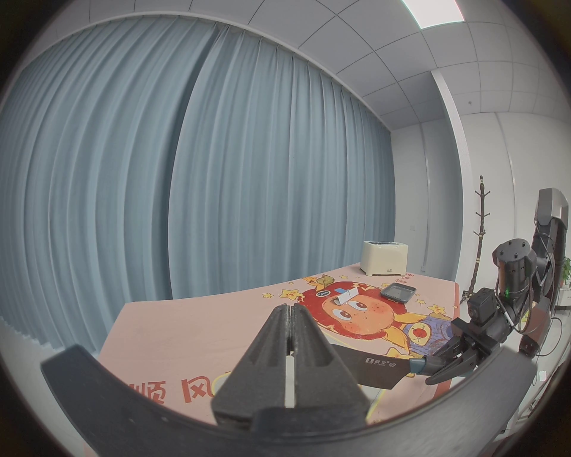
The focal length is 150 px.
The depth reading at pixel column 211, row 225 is 89.6cm.
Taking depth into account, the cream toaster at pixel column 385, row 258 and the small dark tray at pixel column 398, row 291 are 21.6cm apart.
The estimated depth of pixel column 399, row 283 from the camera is 56.9cm.
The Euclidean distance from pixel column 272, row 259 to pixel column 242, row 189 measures 55.4cm.
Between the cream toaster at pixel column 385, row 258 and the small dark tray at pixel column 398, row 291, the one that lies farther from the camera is the cream toaster.
